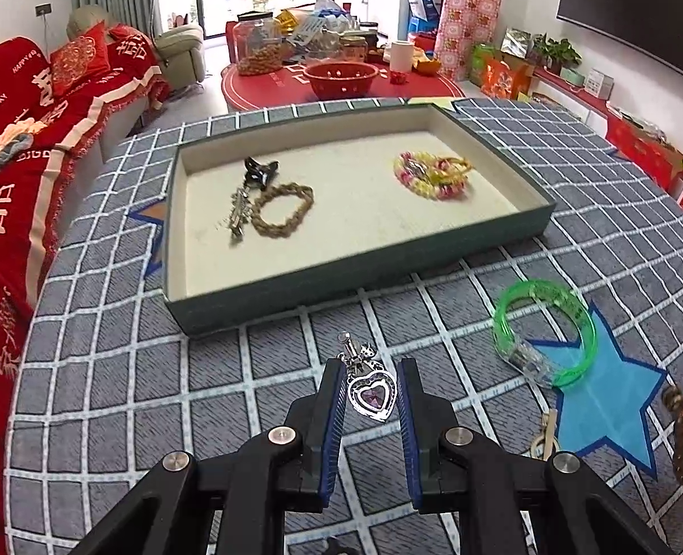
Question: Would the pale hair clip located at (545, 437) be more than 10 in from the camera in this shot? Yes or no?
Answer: no

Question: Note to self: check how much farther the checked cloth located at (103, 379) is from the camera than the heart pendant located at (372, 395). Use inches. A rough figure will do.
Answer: 2 in

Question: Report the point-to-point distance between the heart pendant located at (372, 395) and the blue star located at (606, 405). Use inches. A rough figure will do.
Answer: 6 in

